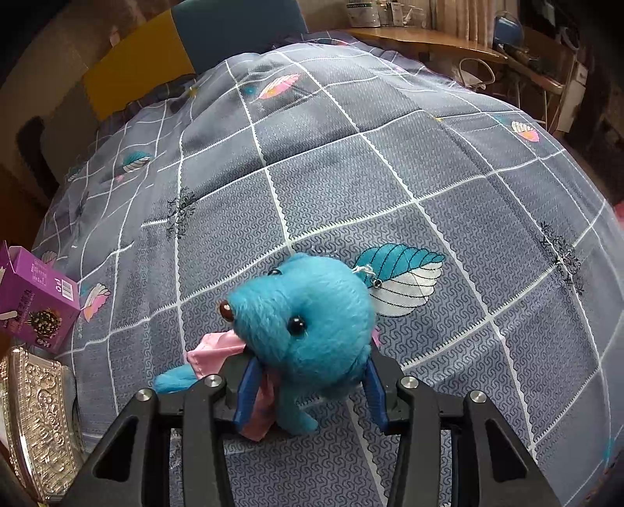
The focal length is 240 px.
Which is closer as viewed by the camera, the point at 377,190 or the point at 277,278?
the point at 277,278

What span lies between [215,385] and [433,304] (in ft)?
0.423

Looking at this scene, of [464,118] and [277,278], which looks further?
[464,118]

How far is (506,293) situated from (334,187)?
158 millimetres

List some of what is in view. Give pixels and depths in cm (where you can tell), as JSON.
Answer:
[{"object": "cluttered desk", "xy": [429, 39]}, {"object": "pink scarf", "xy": [212, 351]}, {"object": "grey checked bedspread", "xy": [390, 174], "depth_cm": 18.6}, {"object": "ornate silver tin", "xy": [35, 421]}, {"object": "purple carton", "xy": [35, 296]}, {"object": "blue plush toy", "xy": [307, 323], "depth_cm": 9.6}]

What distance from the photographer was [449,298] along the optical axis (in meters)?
0.135

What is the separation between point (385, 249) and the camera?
0.159 meters

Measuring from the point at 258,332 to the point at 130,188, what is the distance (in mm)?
390

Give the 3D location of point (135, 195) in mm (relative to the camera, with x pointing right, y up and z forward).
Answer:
(-259, 114, 272)

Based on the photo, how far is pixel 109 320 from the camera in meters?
0.180

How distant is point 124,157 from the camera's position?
34.0 cm

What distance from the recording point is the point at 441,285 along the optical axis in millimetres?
140

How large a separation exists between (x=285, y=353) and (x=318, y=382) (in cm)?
1.9

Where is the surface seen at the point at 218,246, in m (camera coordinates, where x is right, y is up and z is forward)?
(-0.077, 0.022, 0.189)

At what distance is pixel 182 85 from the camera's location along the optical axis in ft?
1.516

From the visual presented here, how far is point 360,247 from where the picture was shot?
0.163 meters

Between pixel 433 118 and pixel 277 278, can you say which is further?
pixel 433 118

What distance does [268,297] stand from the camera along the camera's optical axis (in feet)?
0.317
